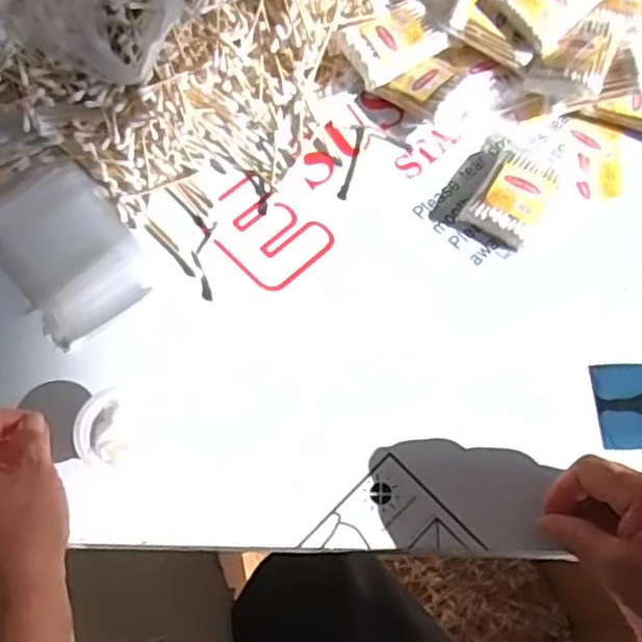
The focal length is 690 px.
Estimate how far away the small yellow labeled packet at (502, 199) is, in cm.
52.3
